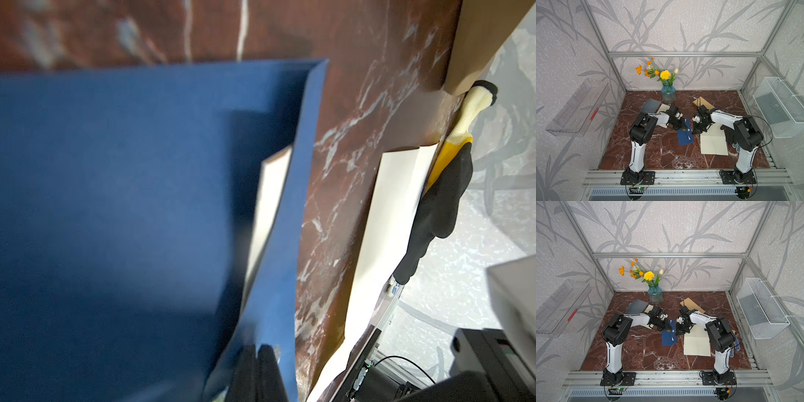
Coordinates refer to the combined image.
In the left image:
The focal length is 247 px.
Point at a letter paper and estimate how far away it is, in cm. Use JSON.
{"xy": [268, 213], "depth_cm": 7.2}
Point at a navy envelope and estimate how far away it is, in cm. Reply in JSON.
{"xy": [77, 228], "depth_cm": 4.0}
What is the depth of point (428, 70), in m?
0.150
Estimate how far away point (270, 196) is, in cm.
6.9
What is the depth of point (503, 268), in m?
0.083
